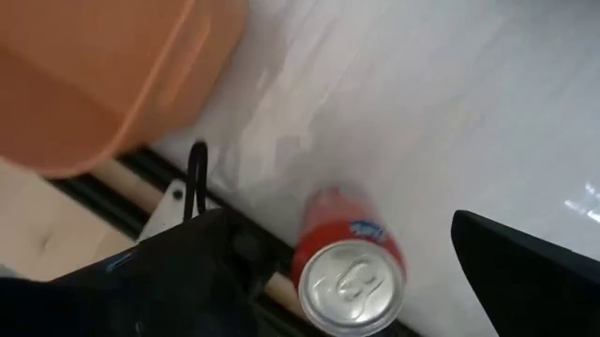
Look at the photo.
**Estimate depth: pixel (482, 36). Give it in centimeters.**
24.3

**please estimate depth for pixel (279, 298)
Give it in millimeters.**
278

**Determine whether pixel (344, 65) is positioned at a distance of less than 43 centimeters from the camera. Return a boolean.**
true

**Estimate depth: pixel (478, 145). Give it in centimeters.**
25.8

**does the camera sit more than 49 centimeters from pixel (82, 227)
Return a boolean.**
false

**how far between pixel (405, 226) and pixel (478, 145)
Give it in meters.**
0.093

